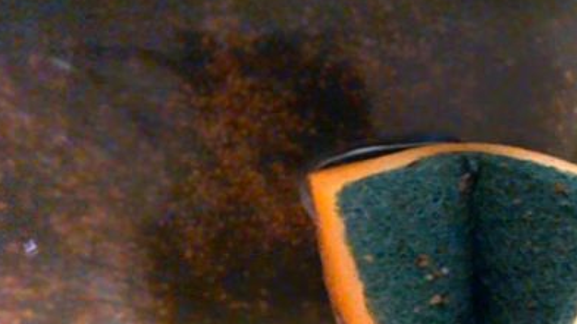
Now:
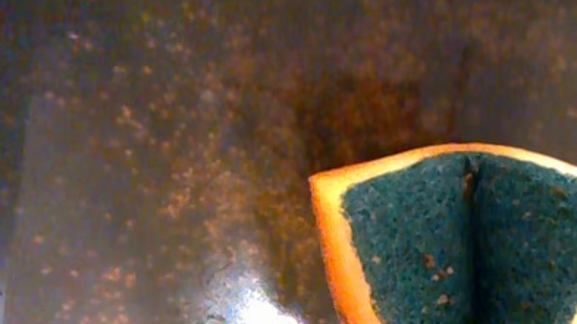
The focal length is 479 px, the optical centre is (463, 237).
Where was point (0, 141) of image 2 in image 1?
out of view
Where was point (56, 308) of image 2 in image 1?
out of view
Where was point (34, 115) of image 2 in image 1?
out of view
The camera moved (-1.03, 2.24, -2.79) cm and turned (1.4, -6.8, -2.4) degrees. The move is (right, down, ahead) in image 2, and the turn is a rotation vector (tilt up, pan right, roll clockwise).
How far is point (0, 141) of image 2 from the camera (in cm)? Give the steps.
Match in image 1: out of view, so can't triangulate
Depth by eye ≈ 10.6 cm
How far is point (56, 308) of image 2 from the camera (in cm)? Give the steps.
Match in image 1: out of view, so can't triangulate
Depth by eye ≈ 11.8 cm
